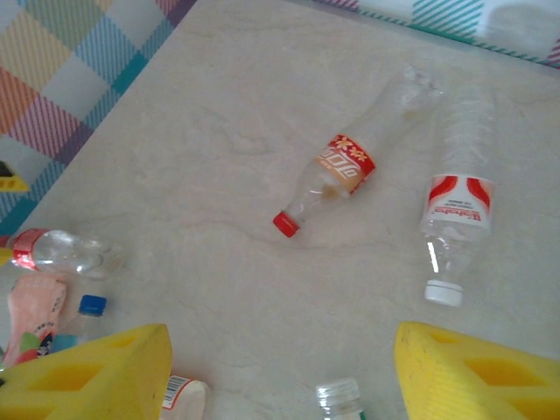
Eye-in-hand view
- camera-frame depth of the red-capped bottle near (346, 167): 37.2 centimeters
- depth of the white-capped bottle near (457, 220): 31.7 centimeters
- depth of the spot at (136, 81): 61.1 centimeters
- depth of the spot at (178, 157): 52.5 centimeters
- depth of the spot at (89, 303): 44.4 centimeters
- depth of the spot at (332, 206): 40.8 centimeters
